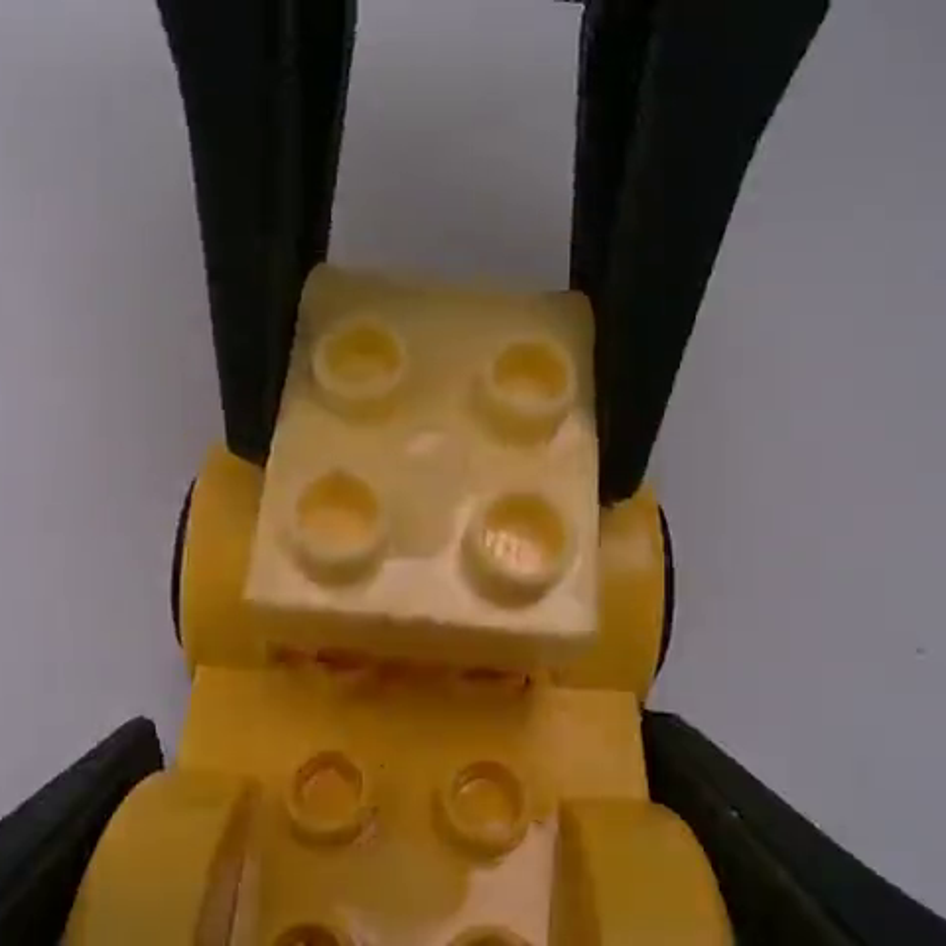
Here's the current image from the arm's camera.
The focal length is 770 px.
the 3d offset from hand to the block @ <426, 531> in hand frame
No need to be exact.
0.00 m to the right, 0.04 m up and 0.01 m back
